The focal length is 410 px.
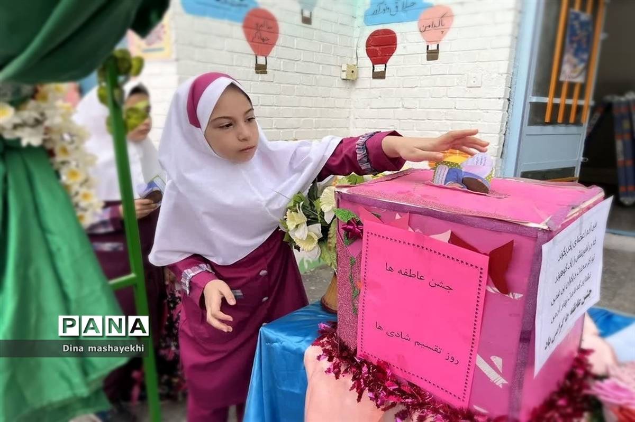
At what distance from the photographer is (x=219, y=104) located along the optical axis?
0.77 metres

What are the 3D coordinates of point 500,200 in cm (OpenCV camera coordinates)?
(24, -1, 53)

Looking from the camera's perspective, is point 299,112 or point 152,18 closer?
point 152,18

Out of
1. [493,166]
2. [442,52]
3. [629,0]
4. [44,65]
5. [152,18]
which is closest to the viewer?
[44,65]

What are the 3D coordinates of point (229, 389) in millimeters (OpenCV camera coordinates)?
(-197, 403, 931)

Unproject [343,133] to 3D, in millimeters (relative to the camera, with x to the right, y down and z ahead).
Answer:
(129, -382, 2027)

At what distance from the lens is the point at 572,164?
5.92 feet

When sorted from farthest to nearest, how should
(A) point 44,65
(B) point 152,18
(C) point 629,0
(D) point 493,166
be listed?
(C) point 629,0 > (D) point 493,166 > (B) point 152,18 > (A) point 44,65

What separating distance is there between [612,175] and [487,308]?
3.52 metres

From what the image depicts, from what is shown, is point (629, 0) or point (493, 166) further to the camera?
point (629, 0)

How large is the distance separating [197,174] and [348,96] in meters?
1.26

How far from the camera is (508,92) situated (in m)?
1.58

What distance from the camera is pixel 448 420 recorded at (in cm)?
55

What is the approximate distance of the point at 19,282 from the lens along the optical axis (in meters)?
0.44

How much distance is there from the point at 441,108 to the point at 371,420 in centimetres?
147

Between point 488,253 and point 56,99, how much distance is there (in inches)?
20.5

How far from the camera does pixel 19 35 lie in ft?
1.36

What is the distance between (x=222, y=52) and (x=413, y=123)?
987mm

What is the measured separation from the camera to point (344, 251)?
26.3 inches

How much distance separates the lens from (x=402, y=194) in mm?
579

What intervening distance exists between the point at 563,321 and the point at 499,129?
131 cm

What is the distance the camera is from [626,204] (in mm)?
3338

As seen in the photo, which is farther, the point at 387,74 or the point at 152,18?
the point at 387,74
